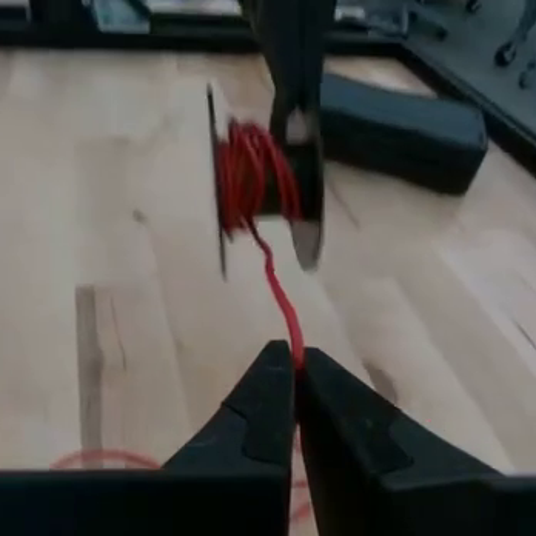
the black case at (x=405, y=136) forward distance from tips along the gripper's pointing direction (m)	0.27
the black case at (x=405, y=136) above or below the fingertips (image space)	above
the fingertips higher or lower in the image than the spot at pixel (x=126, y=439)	higher
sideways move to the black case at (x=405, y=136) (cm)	right by 10
